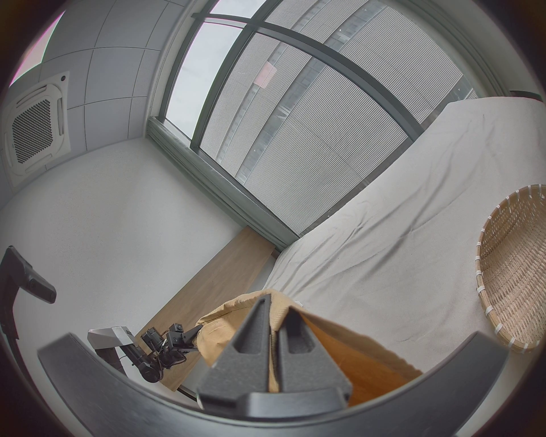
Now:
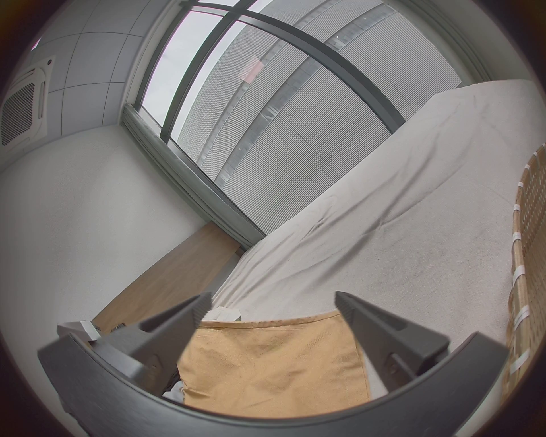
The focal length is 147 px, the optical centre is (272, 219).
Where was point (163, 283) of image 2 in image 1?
[212, 286]
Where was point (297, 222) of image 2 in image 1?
[334, 224]
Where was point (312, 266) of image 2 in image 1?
[362, 262]
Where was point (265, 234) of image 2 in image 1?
[298, 235]
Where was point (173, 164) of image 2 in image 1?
[207, 174]
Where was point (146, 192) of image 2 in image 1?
[183, 202]
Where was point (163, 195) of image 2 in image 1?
[200, 203]
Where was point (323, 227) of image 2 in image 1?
[364, 230]
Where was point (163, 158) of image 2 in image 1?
[196, 169]
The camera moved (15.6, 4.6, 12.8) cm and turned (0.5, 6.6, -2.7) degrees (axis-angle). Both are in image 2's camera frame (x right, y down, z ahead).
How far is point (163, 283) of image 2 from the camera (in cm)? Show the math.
Match in image 1: (212, 286)
Lens distortion: too large to triangulate
Depth ≈ 81.9 cm
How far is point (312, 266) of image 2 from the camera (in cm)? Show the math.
Match in image 1: (362, 262)
Lens distortion: too large to triangulate
Depth ≈ 37.8 cm
